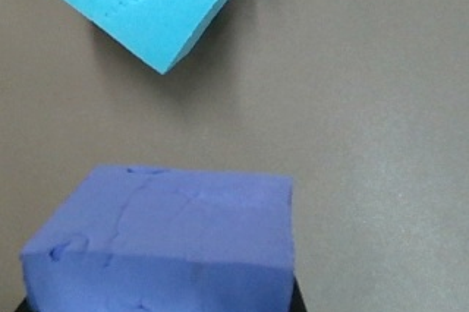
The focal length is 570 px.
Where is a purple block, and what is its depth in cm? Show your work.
Position in the image: (159, 274)
Opposite edges: (34, 308), (287, 308)
Size in the image = 287 - 34 = 253 px
Physical size: about 5.9 cm
Distance from the camera = focal length * physical size / size in the image = 570 * 5.9 / 253 = 13.3 cm
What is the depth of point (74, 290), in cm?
12.5
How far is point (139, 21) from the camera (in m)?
0.23
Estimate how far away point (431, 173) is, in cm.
28.5
